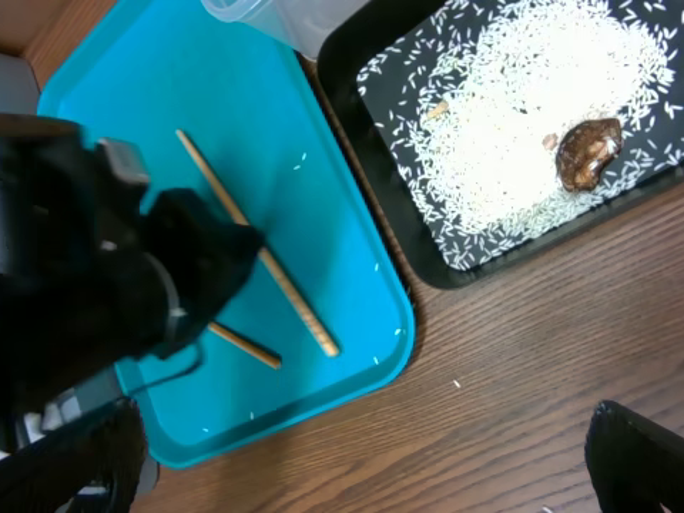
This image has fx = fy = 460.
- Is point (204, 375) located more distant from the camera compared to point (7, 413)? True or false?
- True.
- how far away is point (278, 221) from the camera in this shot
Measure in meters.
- 0.375 m.
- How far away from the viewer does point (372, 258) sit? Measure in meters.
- 0.336 m.
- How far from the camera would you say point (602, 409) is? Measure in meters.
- 0.090 m.
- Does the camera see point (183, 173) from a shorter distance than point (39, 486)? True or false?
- False.
